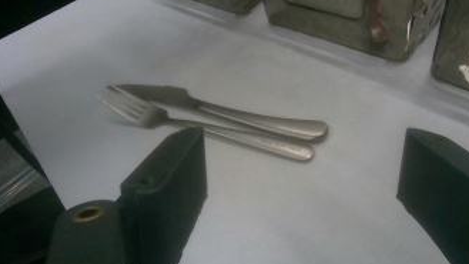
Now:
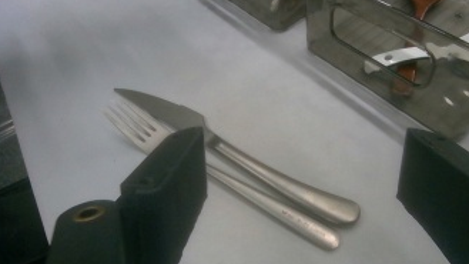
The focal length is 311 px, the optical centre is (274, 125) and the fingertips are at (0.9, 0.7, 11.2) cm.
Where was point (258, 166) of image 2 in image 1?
[237, 113]
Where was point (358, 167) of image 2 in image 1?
[322, 97]
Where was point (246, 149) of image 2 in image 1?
[225, 104]
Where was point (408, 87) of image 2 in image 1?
[352, 25]
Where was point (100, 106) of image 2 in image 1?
[97, 95]
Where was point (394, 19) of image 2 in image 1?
out of view
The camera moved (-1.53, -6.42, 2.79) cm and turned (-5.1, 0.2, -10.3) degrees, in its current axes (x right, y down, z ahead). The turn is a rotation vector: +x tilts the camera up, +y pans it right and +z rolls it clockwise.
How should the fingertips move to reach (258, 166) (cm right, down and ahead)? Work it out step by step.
In image 1: (237, 113)
Lens distortion: small
With the camera's turn undone = (237, 113) rotated by (5.1, -0.2, 10.3) degrees = (241, 79)
Shift in y = 79 - 166 = -87 px
Pixels from centre = 79 - 125 = -46 px
Depth = (focal length * move down - pixels from centre * move ahead) / shift = (311 * (-6.42) - (-46) * 2.79) / (-87) = (-1996.62 - (-128.34)) / (-87) = -1868.28 / (-87) = 21.5 cm
Right of the camera = (x - centre x) * depth / focal length = (258 - 274) * 21.5 / 311 = -1.1 cm
Down from the camera = (y - centre y) * depth / focal length = (166 - 125) * 21.5 / 311 = 2.8 cm
Offset = (right, down, depth) - fingertips = (-1.1, 2.8, 21.5) - (0.9, 0.7, 11.2) = (-2.0, 2.1, 10.3) cm
Between the fingers? no
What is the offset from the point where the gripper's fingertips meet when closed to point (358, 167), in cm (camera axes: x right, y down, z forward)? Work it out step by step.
In image 1: (322, 97)
Lens distortion: small
With the camera's turn undone = (322, 97) rotated by (5.1, -0.2, 10.3) degrees = (328, 78)
Shift in y = 78 - 167 = -89 px
Pixels from centre = 78 - 125 = -47 px
Depth = (focal length * move down - pixels from centre * move ahead) / shift = (311 * (-6.42) - (-47) * 2.79) / (-89) = (-1996.62 - (-131.13)) / (-89) = -1865.49 / (-89) = 21.0 cm
Right of the camera = (x - centre x) * depth / focal length = (358 - 274) * 21.0 / 311 = 5.7 cm
Down from the camera = (y - centre y) * depth / focal length = (167 - 125) * 21.0 / 311 = 2.8 cm
Offset = (right, down, depth) - fingertips = (5.7, 2.8, 21.0) - (0.9, 0.7, 11.2) = (4.8, 2.1, 9.8) cm
Between the fingers? no
